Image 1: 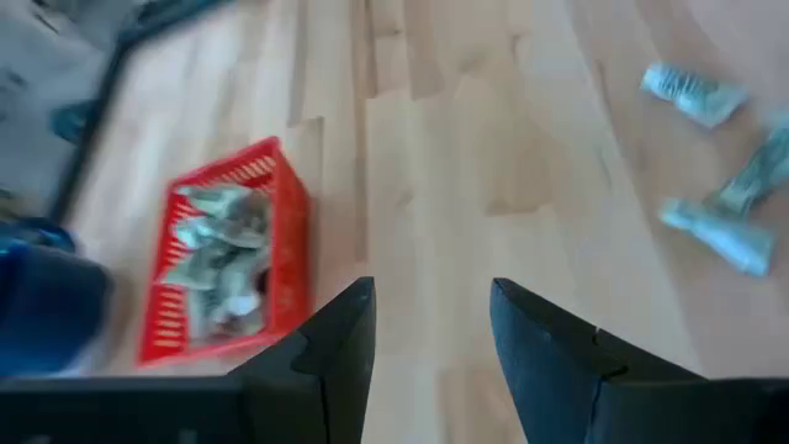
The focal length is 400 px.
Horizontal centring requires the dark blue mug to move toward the right.
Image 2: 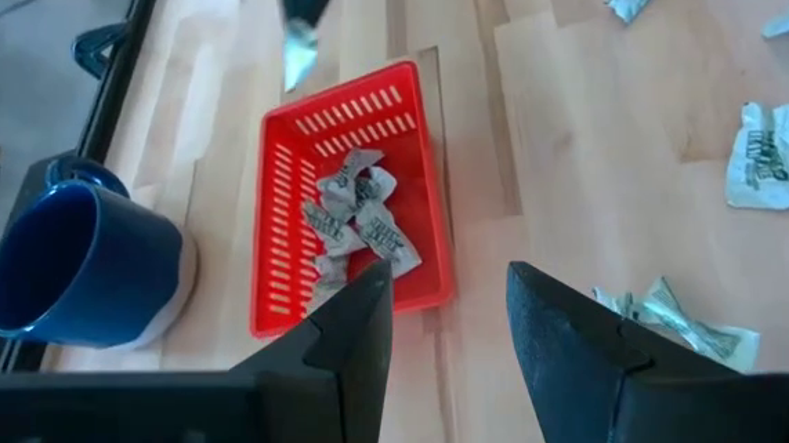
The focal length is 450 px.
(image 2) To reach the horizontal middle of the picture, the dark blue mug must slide right.
